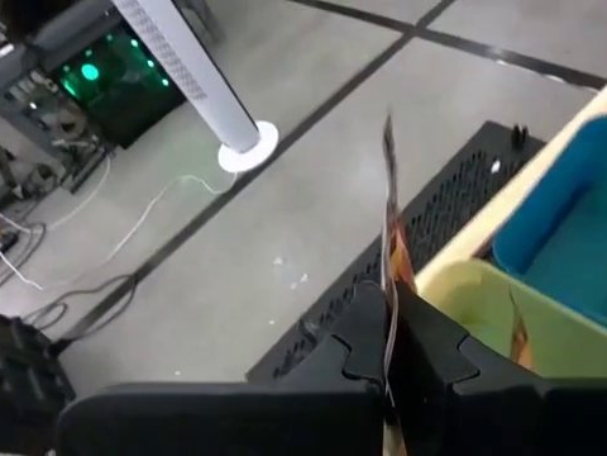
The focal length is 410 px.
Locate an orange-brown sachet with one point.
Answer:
(397, 241)

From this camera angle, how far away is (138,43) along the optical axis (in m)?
2.136

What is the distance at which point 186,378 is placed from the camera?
1.334 meters

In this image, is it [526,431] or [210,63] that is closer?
[526,431]

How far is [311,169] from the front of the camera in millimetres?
1639

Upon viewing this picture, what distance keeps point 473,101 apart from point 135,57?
167.0cm

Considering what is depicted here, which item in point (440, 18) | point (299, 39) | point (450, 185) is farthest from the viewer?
point (299, 39)

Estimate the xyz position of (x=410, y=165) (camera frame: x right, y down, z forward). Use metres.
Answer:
(0.390, -0.227, 1.459)

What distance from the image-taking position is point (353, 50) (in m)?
2.020

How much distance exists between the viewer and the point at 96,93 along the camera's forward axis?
7.032ft

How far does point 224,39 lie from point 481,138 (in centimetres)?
231.9

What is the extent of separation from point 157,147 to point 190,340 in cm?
115.4

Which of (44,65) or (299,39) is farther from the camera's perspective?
(299,39)

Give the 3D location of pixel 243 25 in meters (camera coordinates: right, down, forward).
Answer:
(-0.371, -1.272, 2.637)

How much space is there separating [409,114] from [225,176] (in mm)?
815

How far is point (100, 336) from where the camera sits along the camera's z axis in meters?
1.592

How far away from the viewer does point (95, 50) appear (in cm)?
205.2

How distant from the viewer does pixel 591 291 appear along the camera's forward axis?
0.785 feet
